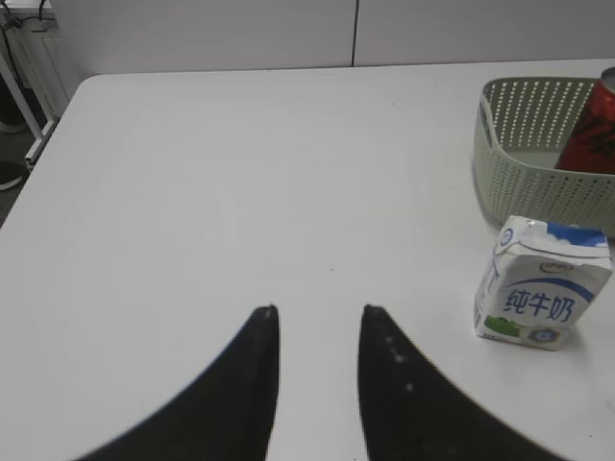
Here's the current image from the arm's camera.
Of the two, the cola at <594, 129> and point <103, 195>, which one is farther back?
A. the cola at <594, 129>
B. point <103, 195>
B
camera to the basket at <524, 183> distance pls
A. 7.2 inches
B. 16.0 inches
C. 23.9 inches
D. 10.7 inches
B
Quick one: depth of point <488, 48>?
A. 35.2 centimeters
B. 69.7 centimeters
B
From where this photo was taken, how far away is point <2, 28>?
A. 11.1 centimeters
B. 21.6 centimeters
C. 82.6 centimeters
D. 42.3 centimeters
C
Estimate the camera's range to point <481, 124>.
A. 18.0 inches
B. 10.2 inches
A
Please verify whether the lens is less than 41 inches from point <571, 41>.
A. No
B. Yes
B
